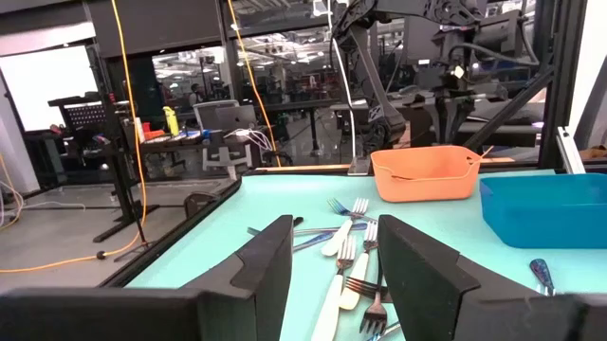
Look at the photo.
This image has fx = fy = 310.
closer to camera: the point at 101,214 or the point at 145,139?
point at 145,139

Hey, which is nearer the camera, the point at 585,202 or the point at 170,217?
point at 585,202

How far is the point at 306,135 from me, looking through this camera? (Unit: feet) Digits only.
12.1

How far into the scene is the point at 64,257, counting from the camera? (Unit: feet) Digits only.
7.6

distance from camera to the point at 258,183? (Unit: feet) Digits only.
2.6

Distance, the point at 101,214 to the point at 64,257? (Unit: feet) Digits only.
2.8

